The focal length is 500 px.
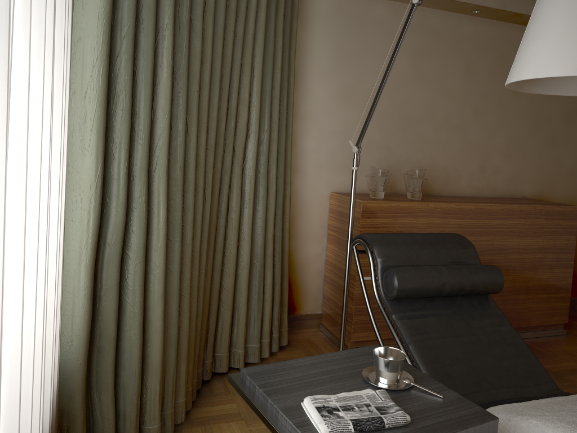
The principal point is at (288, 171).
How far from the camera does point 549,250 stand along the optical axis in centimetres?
332

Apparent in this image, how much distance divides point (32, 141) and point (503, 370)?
6.13ft

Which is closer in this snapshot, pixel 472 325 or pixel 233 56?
pixel 472 325

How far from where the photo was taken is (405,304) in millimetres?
2102

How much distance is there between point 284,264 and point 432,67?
169 cm

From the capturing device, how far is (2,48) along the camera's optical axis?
1.63 feet

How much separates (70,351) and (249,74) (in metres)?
1.43

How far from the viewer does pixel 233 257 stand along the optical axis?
2469 millimetres

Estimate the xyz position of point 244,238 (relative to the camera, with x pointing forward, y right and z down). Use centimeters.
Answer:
(253, -22, 34)

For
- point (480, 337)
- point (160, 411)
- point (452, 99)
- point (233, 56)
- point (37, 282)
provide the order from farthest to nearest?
1. point (452, 99)
2. point (233, 56)
3. point (480, 337)
4. point (160, 411)
5. point (37, 282)

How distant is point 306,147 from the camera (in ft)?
10.3

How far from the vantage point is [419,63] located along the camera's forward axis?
133 inches

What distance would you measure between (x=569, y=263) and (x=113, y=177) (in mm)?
3108

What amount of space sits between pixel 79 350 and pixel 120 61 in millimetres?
927

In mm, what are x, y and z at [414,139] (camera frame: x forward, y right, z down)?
(3406, 862, -220)

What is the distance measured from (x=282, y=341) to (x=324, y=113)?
1.41 meters

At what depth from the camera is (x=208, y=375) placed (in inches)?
95.2

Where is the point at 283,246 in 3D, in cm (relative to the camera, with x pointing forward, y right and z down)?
(286, -3, 43)

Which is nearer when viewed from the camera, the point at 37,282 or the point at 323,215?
the point at 37,282

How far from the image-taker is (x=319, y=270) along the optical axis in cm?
323

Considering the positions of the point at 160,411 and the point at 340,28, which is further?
the point at 340,28

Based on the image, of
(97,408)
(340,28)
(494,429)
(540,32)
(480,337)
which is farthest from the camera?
(340,28)

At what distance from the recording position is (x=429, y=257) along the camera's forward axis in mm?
2261
